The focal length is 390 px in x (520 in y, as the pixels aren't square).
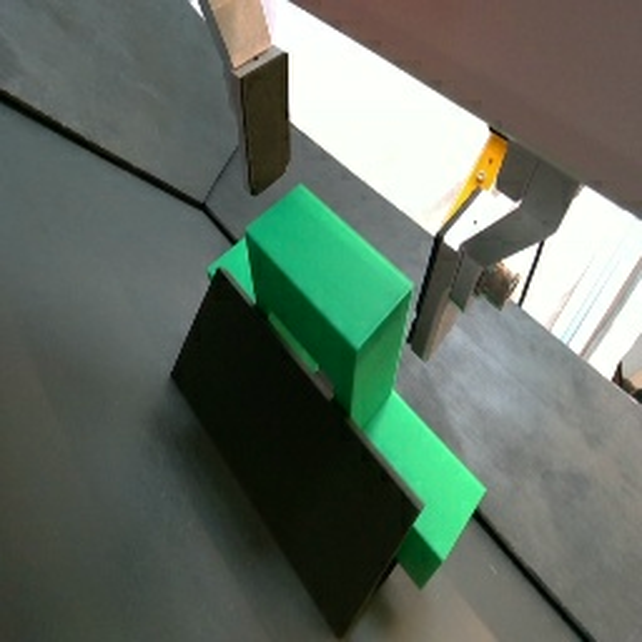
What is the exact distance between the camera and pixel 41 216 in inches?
8.94

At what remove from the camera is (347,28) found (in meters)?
0.078

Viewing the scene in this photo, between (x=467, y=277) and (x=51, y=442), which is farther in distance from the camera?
(x=51, y=442)

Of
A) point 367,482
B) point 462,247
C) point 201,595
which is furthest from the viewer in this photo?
point 367,482

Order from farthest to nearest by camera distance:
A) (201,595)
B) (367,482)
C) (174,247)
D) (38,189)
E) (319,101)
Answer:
1. (319,101)
2. (174,247)
3. (38,189)
4. (367,482)
5. (201,595)

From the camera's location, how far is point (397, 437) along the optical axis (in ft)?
0.565

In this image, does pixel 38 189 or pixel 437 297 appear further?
pixel 38 189

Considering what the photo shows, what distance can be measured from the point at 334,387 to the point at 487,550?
227mm

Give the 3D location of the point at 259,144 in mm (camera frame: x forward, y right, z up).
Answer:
(148, -20, 51)

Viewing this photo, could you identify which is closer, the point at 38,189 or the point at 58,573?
the point at 58,573

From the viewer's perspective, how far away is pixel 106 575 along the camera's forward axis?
0.348ft

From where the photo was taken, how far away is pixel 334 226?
15.4cm

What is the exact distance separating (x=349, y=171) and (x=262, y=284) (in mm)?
434

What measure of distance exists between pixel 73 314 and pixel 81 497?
0.281 feet

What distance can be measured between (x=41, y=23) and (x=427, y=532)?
0.433 meters

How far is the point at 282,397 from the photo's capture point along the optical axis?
16.4 cm

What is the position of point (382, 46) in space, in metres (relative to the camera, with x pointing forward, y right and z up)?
(0.073, 0.013, 0.039)

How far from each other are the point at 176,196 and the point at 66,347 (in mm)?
354

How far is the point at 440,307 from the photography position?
111mm

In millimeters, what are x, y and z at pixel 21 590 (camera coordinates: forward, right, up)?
(91, -68, -47)

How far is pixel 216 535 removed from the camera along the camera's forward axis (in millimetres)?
141

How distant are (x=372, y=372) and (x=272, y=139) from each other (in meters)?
0.078

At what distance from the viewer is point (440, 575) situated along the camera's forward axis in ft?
0.743
